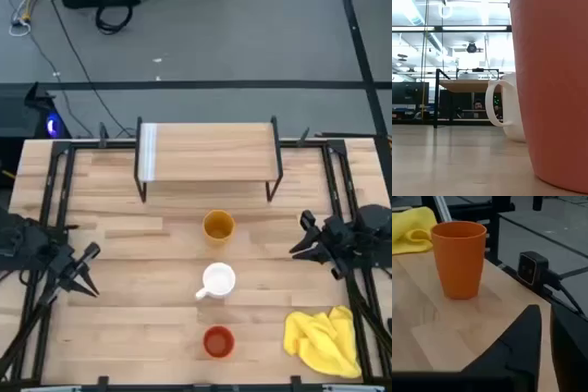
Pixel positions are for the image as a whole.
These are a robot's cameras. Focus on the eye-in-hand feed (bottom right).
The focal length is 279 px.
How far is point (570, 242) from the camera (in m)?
3.23
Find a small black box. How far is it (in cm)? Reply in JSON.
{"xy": [533, 269], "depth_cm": 45.2}
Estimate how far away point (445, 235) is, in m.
0.42
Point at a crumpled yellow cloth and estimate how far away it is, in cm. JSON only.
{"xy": [398, 228], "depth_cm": 60.1}
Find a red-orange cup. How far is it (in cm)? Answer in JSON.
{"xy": [458, 256], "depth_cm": 38.6}
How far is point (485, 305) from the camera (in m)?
0.42
